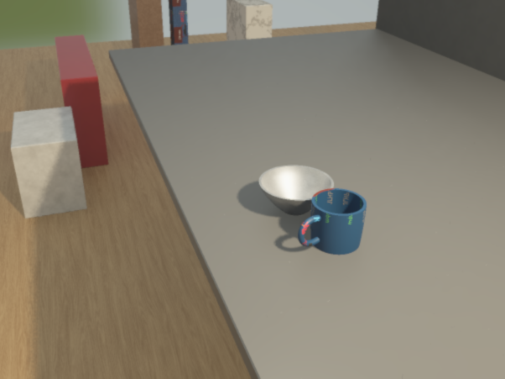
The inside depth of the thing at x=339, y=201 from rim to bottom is 7 cm.
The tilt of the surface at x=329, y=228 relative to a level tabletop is 88°.
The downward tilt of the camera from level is 29°.
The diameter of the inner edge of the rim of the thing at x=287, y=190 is 12 cm.
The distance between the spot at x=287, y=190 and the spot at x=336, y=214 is 20 cm.
